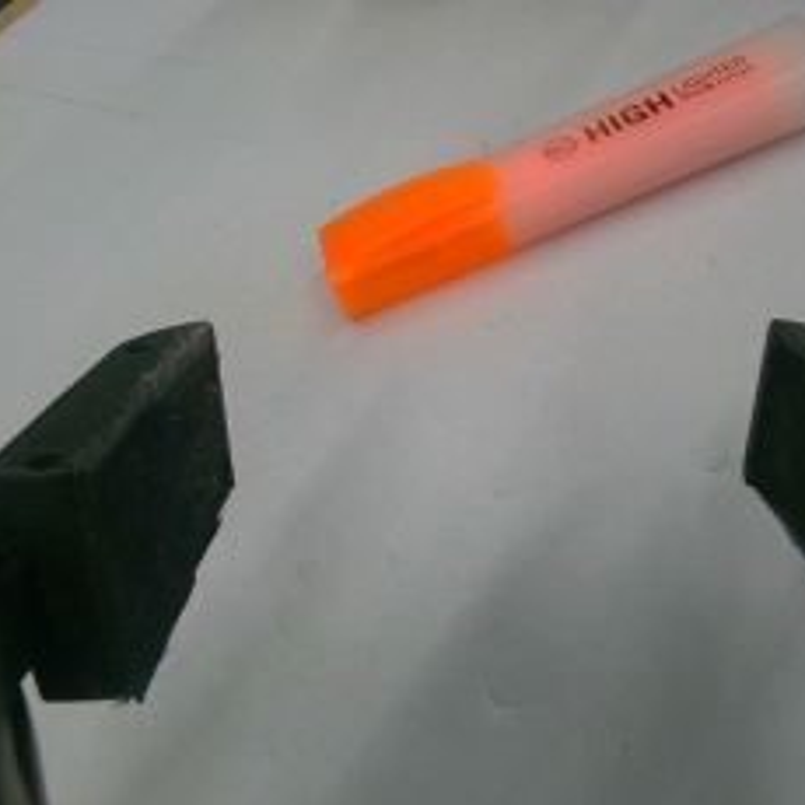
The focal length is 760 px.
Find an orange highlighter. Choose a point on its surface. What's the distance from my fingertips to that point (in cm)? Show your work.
Where the fingertips would meet: at (485, 388), depth ≈ 10.8 cm
Orange highlighter: at (593, 159), depth ≈ 15.9 cm
Forward = object depth − fingertip depth = 15.9 − 10.8 = 5.1 cm
Right of the fingertips ≈ 2.5 cm
Down from the fingertips ≈ -5.0 cm
Distance = √(forward² + right² + down²) = √(5.1² + 2.5² + (-5.0)²) = 7.6 cm
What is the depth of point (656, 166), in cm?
15.9
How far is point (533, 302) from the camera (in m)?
0.159
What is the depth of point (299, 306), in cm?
18.1
